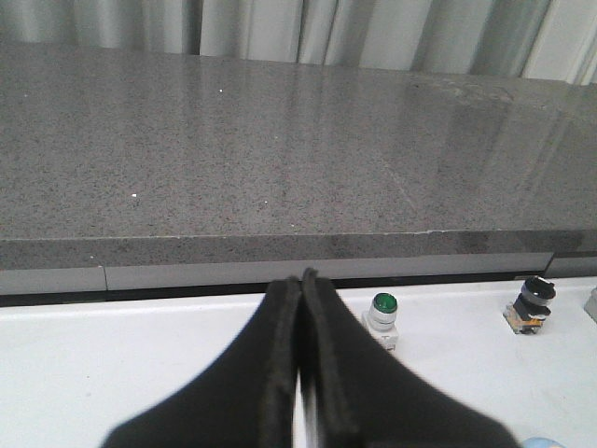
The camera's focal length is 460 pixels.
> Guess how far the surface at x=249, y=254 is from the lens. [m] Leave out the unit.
0.517
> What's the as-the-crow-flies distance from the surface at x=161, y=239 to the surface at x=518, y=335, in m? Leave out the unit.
0.434
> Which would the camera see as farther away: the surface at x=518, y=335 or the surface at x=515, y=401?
surface at x=518, y=335
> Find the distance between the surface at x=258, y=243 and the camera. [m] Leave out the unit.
0.510
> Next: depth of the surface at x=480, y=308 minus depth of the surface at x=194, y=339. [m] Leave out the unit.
0.092
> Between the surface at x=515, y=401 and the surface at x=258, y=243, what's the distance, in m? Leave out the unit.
0.317
